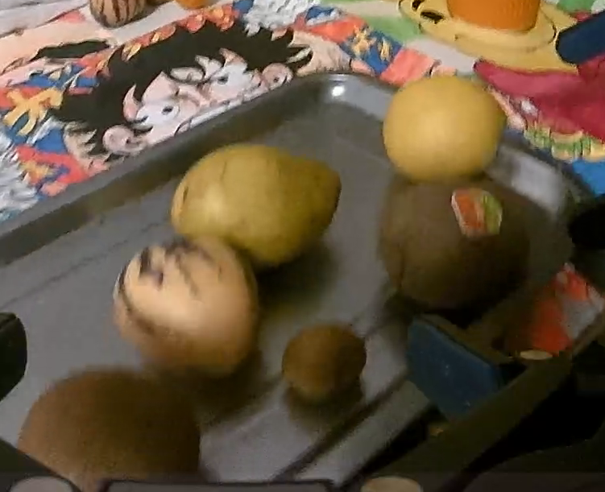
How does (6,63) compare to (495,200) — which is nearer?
(495,200)

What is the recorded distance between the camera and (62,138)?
1.140 feet

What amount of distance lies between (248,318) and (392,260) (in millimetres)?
62

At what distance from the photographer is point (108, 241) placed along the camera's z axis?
28.4cm

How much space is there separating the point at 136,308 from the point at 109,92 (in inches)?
9.23

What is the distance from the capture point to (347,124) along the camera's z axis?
1.153ft

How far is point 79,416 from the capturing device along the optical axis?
0.161 m

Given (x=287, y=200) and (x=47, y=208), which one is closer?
(x=287, y=200)

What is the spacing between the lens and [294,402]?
0.221m

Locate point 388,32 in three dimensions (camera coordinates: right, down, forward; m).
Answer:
(0.067, -0.155, 0.417)

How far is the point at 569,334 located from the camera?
235 mm

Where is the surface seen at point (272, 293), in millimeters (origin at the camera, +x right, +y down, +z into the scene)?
(-13, 21, 259)

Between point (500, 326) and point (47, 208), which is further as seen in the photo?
point (47, 208)

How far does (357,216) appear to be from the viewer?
0.963 feet

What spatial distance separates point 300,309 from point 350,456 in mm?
81

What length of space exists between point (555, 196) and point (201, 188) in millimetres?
176

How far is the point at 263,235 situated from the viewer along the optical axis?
0.788ft

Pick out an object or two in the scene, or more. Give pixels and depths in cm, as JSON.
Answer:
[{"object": "striped fruit", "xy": [185, 307], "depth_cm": 20.0}, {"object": "metal tray", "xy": [67, 253], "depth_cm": 27.7}, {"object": "small kiwi", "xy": [325, 361], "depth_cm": 20.6}]
